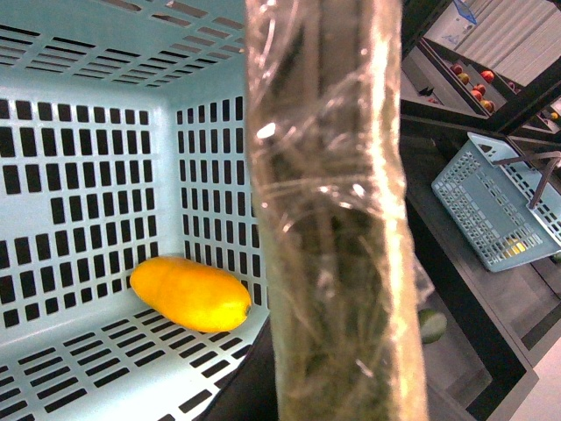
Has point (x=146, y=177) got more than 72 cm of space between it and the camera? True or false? False
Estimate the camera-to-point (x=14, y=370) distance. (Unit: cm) That's 25.2 cm.
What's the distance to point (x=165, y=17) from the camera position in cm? It's roughly 18.6 cm from the lens.
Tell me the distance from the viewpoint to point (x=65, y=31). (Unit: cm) Roughly 18.6 cm.
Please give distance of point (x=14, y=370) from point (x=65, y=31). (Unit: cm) Around 23.5 cm.
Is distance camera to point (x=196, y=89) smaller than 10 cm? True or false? False
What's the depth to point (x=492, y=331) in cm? Somewhere near 70.5 cm.
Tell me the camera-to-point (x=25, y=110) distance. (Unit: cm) About 25.1 cm from the camera.
